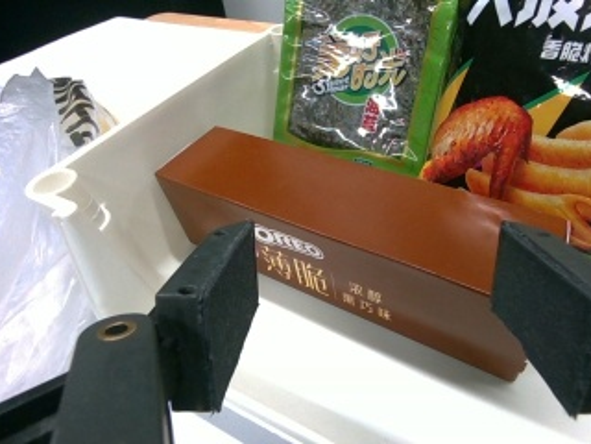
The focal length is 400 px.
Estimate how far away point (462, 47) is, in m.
0.17
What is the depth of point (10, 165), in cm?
16.8
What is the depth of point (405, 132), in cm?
23.0
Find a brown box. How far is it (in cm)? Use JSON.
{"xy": [357, 250], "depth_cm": 15.6}
